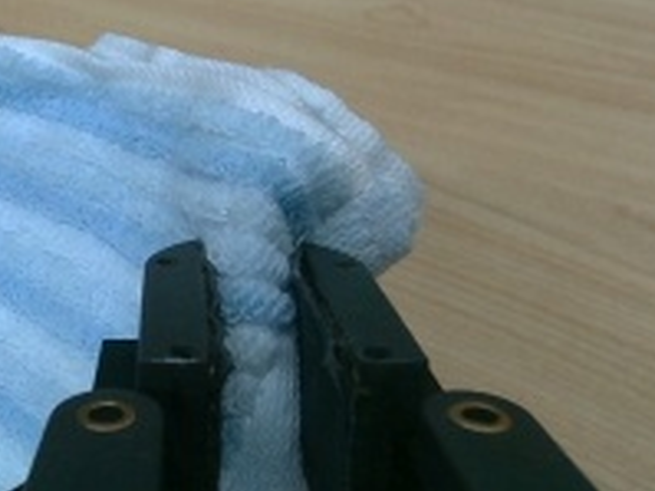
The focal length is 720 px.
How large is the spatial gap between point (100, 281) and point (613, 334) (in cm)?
12.3

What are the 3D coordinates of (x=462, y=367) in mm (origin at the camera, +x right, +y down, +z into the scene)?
(29, 28, 171)

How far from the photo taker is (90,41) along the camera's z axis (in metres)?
0.235

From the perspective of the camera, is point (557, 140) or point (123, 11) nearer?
point (557, 140)

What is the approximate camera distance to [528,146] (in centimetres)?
21.2

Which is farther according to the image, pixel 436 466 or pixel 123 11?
pixel 123 11

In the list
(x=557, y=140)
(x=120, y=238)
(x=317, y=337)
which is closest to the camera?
(x=317, y=337)

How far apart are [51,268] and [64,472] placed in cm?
6.0

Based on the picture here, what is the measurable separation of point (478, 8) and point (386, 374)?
20.0 centimetres

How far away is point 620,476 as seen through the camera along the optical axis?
6.26 inches

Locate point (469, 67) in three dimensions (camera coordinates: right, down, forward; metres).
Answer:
(0.041, -0.054, 0.231)

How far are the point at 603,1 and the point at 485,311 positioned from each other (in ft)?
0.420

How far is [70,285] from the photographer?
0.107 m

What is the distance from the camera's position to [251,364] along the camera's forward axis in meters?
0.090

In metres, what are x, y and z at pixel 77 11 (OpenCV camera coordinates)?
(-0.089, -0.084, 0.246)

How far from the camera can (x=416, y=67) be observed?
0.758ft

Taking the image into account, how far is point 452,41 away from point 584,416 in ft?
0.413

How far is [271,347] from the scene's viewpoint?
0.302 ft

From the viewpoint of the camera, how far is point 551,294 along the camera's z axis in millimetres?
184

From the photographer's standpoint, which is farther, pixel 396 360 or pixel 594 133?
pixel 594 133

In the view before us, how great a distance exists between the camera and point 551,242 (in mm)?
193

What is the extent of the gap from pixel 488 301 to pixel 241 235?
3.80 inches

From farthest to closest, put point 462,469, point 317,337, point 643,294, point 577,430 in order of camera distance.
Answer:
point 643,294 → point 577,430 → point 317,337 → point 462,469
